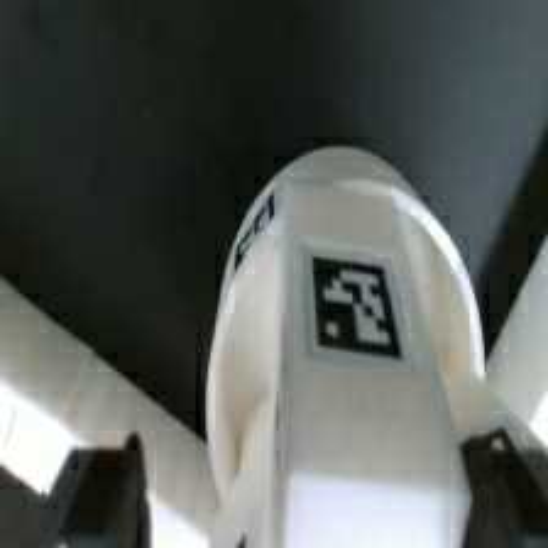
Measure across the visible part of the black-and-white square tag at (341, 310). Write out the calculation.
Physical size ≈ 2.4 cm
Opposite edges: (308, 312), (398, 307)
Apparent size = √((398 − 308)² + (312 − 307)²) = 90 px
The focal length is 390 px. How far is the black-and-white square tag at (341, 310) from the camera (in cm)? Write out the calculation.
Distance = focal length × physical size ÷ apparent size = 390 × 2.4 ÷ 90 = 10.4 cm
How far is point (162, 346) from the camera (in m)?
0.17
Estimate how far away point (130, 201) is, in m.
0.16
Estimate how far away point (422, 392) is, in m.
0.09
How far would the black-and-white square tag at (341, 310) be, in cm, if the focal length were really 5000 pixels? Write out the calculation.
Distance = focal length × physical size ÷ apparent size = 5000 × 2.4 ÷ 90 = 133.3 cm
